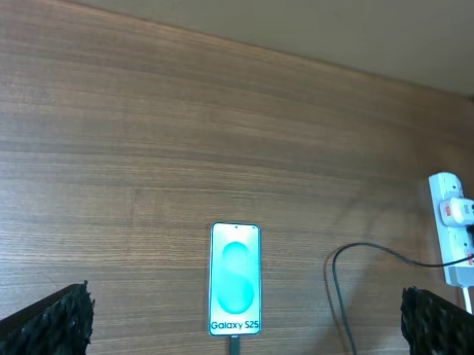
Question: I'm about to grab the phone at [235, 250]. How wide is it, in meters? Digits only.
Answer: 0.071

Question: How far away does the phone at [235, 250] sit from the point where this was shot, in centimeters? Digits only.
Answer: 46.2

